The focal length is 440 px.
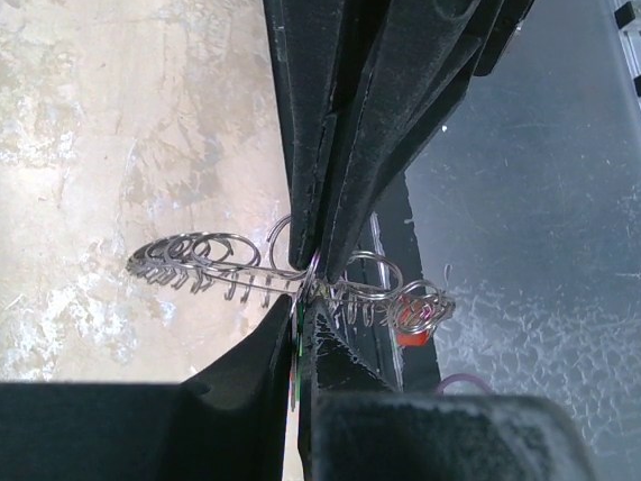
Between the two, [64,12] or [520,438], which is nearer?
[520,438]

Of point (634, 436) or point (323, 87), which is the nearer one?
point (323, 87)

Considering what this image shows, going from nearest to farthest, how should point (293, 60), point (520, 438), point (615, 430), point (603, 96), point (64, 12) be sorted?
1. point (520, 438)
2. point (293, 60)
3. point (64, 12)
4. point (615, 430)
5. point (603, 96)

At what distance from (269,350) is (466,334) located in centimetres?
46.0

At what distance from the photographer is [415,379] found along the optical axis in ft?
1.592

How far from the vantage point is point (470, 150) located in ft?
1.815

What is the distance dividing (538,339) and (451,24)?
0.531m

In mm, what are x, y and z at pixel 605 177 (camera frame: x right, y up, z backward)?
(398, 88, -596)

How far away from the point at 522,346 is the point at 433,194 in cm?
21.2

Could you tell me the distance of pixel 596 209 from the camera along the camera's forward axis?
58.2 centimetres

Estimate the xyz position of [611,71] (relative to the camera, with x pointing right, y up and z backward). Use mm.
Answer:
(434, 252, -634)

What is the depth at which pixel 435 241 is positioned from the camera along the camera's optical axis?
1.706 ft

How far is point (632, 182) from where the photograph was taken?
606 millimetres

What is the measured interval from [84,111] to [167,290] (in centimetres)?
21.2

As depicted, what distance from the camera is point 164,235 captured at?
0.460 metres

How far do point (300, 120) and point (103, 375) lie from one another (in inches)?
16.27

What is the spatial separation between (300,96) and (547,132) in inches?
23.27

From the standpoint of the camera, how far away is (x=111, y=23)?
48.8 cm

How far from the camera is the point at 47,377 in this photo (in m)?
0.414

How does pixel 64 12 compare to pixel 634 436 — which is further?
pixel 634 436

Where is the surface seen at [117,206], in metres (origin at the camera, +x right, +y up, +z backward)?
(-0.211, 0.036, -0.455)

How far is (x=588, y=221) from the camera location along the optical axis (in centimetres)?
57.6

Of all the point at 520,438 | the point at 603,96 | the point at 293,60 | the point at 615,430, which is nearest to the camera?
the point at 520,438
